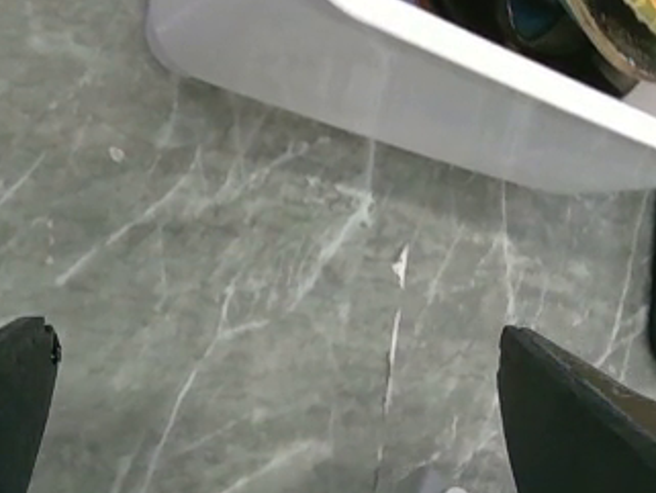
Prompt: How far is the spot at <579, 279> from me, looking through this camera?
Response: about 55.6cm

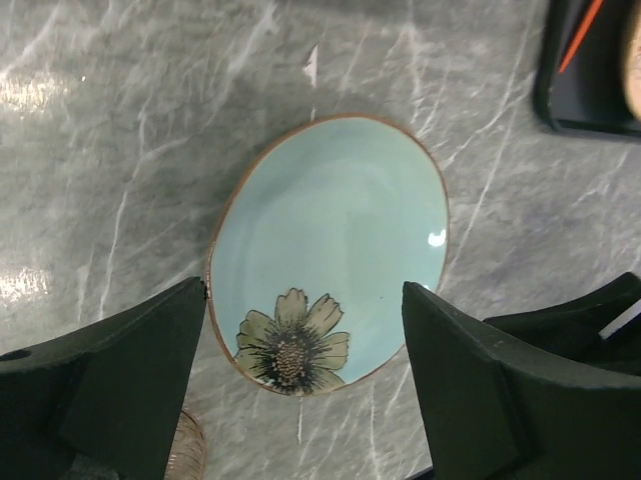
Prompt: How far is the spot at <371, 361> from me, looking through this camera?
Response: about 31.3cm

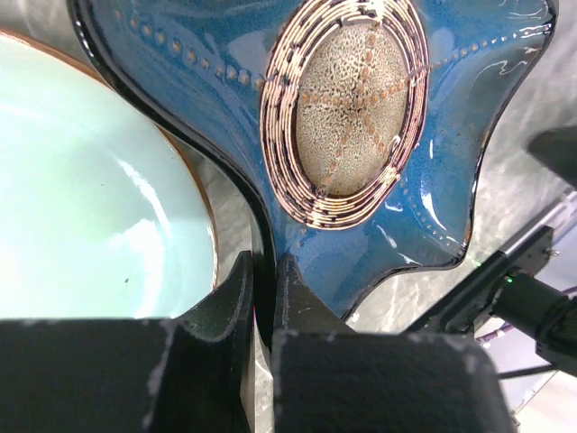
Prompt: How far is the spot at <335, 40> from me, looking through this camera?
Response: about 13.4cm

